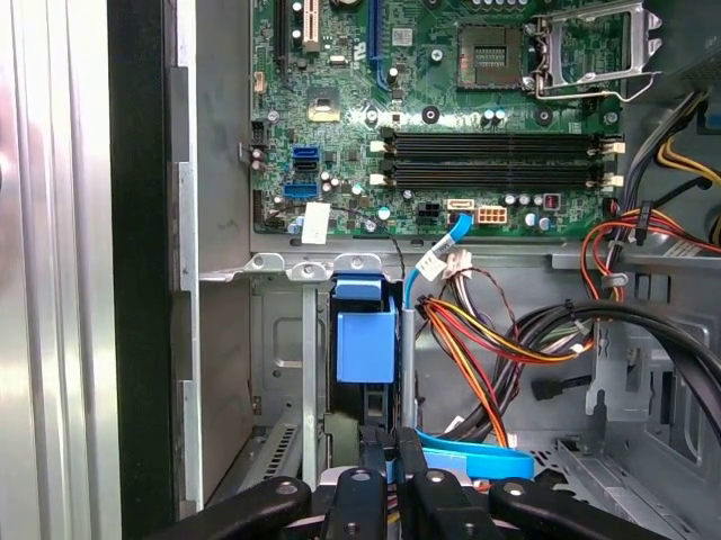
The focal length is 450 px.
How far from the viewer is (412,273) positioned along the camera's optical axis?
25.4cm

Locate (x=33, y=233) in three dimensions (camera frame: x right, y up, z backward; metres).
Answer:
(-0.242, 0.031, -0.325)

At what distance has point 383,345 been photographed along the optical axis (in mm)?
164

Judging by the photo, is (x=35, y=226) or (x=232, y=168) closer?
(x=232, y=168)

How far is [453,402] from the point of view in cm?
32.2

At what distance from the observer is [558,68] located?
284 mm

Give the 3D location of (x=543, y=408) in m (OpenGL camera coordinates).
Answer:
(0.133, -0.097, -0.322)

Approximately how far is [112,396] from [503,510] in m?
0.321

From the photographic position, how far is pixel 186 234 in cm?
15.4

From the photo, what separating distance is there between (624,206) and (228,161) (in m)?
0.252

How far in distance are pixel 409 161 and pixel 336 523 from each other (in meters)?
0.244

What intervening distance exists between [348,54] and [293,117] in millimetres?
55

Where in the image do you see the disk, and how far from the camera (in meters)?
(367,344), 0.164 meters

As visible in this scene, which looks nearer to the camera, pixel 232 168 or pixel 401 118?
pixel 232 168

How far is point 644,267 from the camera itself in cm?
26.1

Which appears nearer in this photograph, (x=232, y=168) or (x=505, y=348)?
(x=505, y=348)

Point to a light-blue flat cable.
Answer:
(472, 456)

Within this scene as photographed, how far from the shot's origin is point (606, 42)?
289mm

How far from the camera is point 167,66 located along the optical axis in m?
0.147
